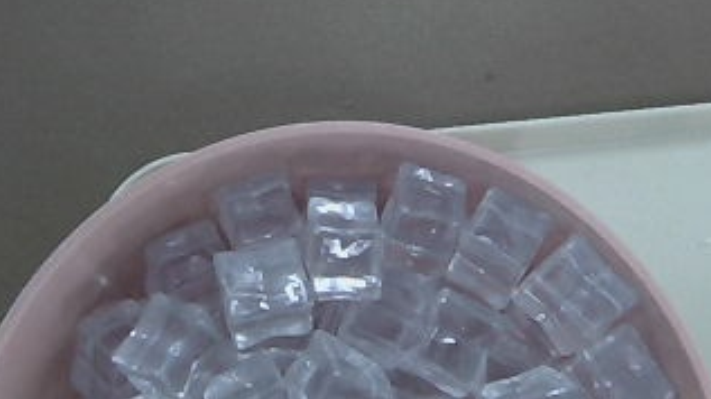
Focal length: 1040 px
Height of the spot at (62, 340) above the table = 7.0 centimeters.
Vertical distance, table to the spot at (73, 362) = 6.0 centimeters.
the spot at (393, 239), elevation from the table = 8.0 centimeters.
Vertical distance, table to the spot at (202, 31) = 0.0 centimeters.
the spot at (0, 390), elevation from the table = 8.7 centimeters.
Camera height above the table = 37.3 centimeters.
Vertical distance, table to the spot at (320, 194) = 8.0 centimeters.
